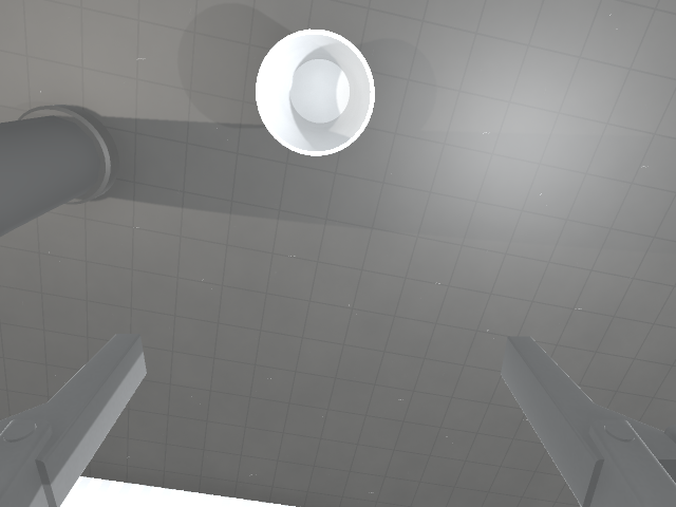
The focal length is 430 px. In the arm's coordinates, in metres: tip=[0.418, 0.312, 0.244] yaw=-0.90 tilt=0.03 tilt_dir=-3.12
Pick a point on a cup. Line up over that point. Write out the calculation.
Cup: at (315, 92)
Where the gripper would land: (334, 150)
Gap right in the picture ~ -0.019 m
Gap up in the picture ~ 0.052 m
Picture right, in the arm's axes = (cos(yaw), sin(yaw)) = (cos(-0.90), sin(-0.90)) = (0.622, -0.783)
Picture up, in the arm's axes = (-sin(yaw), cos(yaw)) = (0.783, 0.622)
Move = gap right * picture right + gap up * picture up = -0.019 * (0.622, -0.783) + 0.052 * (0.783, 0.622) = (0.029, 0.047) m
New position = tip + move = (0.418, 0.312) + (0.029, 0.047) = (0.447, 0.359) m
Length of the move = sqrt(0.029**2 + 0.047**2) = 0.055 m
Lined up already (within 0.02 m)? 0.055 >= 0.02, so no
